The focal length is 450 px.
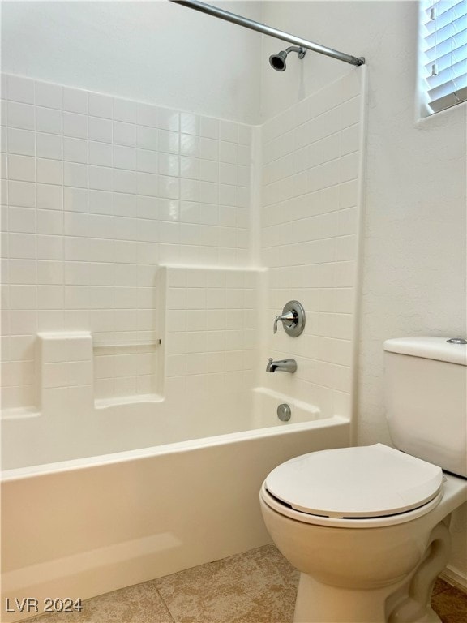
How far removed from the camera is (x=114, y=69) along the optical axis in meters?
2.02

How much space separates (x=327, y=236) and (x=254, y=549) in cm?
122

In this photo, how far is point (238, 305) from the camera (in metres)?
2.22

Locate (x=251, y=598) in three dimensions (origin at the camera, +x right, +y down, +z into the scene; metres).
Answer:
(0.06, 0.87, 1.37)

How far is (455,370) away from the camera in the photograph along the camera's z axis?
1214 millimetres

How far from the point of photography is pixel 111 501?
1339 millimetres

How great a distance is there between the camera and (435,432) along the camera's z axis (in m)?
1.28

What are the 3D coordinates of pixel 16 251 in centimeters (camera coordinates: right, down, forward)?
(-87, -24, 183)

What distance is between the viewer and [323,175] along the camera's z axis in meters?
1.90

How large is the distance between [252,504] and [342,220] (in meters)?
1.12

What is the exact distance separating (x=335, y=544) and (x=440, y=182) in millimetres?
1119

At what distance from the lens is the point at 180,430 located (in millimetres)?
2094

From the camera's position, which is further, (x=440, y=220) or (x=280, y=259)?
(x=280, y=259)

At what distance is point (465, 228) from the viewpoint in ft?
4.53

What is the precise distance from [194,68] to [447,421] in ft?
6.27

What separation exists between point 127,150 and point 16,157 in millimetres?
457

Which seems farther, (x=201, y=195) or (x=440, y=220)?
(x=201, y=195)

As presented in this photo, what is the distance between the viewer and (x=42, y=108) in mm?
1852

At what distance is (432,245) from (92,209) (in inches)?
53.8

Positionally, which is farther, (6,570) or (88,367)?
(88,367)

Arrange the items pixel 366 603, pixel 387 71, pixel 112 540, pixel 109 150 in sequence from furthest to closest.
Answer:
pixel 109 150, pixel 387 71, pixel 112 540, pixel 366 603

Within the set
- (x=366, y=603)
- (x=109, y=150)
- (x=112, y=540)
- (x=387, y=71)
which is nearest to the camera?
(x=366, y=603)

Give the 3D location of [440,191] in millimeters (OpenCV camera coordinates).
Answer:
(664, -383, 1455)
